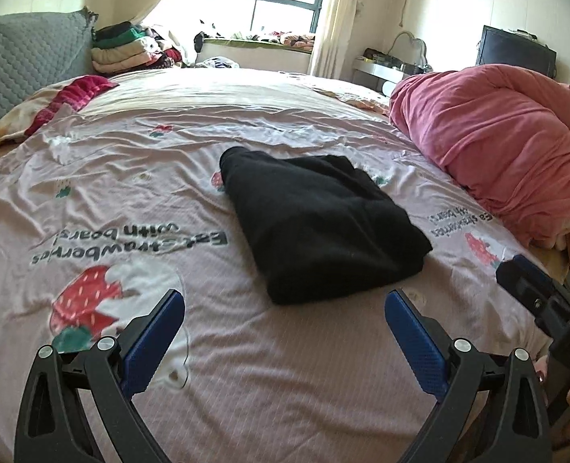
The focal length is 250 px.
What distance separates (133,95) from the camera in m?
0.733

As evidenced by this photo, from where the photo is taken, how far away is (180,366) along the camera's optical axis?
16.1 centimetres

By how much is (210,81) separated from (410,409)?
129.7 cm

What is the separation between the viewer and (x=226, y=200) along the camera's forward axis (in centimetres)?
34.2

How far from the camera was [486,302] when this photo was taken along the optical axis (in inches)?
8.48

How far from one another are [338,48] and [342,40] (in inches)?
4.80

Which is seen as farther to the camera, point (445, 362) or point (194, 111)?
point (194, 111)

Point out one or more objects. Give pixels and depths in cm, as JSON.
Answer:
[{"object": "pale pink strawberry-print bedsheet", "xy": [243, 371], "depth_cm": 17.0}]

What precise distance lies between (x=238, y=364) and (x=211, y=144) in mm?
422

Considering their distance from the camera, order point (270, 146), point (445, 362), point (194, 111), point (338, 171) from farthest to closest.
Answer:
point (194, 111) → point (270, 146) → point (338, 171) → point (445, 362)

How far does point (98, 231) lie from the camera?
248 millimetres

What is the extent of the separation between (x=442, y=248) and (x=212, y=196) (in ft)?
1.139

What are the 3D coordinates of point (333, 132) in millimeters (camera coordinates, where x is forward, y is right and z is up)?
(616, 131, 263)

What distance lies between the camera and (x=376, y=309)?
23.2 cm

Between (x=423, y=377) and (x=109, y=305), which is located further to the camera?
(x=109, y=305)

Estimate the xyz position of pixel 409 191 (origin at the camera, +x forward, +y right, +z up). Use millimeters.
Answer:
(439, 245, 77)

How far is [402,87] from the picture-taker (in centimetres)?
76.8

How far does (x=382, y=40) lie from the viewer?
240.4 centimetres
